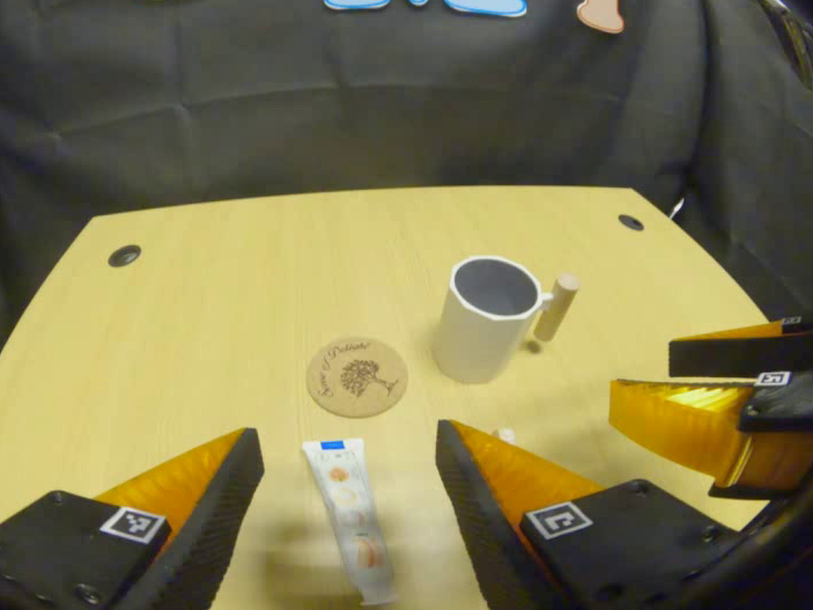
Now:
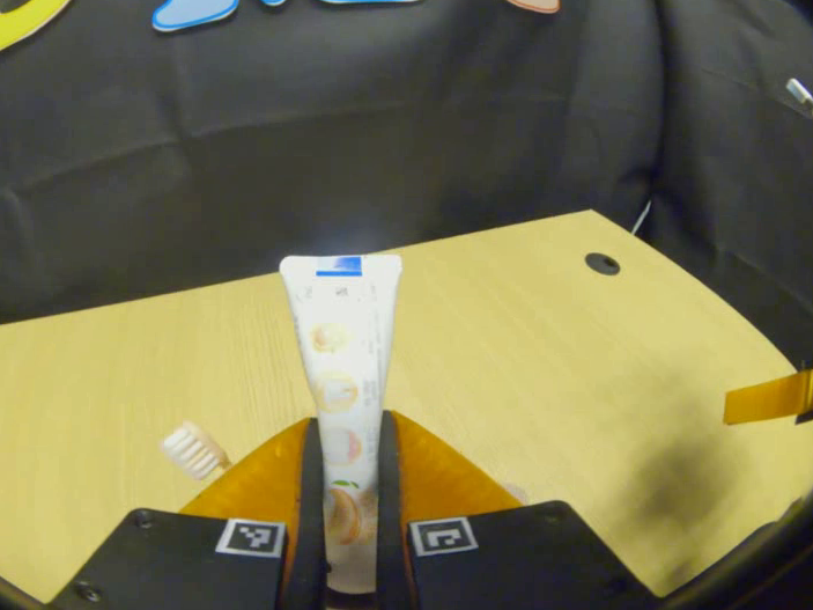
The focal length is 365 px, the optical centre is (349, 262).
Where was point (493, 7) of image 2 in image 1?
[572, 24]
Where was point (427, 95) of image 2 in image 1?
[517, 83]
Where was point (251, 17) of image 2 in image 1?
[398, 10]
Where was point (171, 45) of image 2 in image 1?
[336, 19]
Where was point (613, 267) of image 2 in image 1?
[638, 226]
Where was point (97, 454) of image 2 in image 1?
[277, 280]
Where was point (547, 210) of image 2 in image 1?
[597, 182]
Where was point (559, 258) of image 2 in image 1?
[599, 213]
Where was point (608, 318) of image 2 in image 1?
[625, 249]
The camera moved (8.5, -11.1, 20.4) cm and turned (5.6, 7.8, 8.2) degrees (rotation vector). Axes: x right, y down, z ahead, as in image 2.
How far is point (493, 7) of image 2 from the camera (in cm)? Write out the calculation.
In image 1: (572, 24)
Lens distortion: too large to triangulate
Estimated depth ≈ 45.3 cm
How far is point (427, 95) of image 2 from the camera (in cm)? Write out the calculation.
In image 1: (517, 83)
Lens distortion: too large to triangulate
Estimated depth ≈ 52.5 cm
